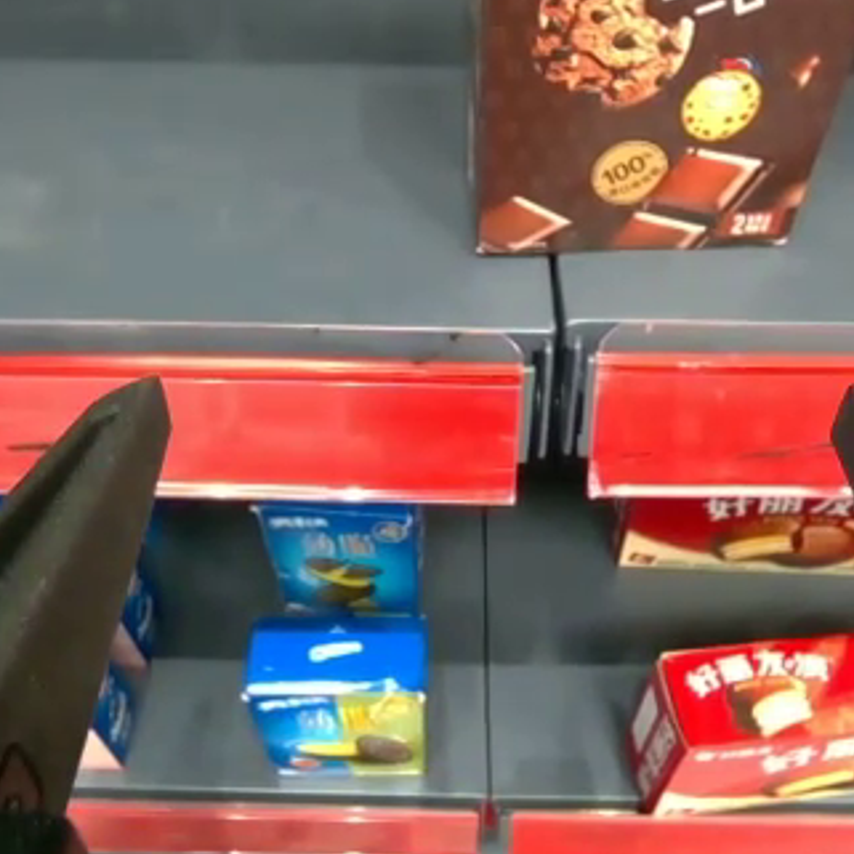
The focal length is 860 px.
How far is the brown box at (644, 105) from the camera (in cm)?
23.1
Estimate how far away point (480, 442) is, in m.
0.247
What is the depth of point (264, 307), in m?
0.244
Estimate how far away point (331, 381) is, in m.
0.237
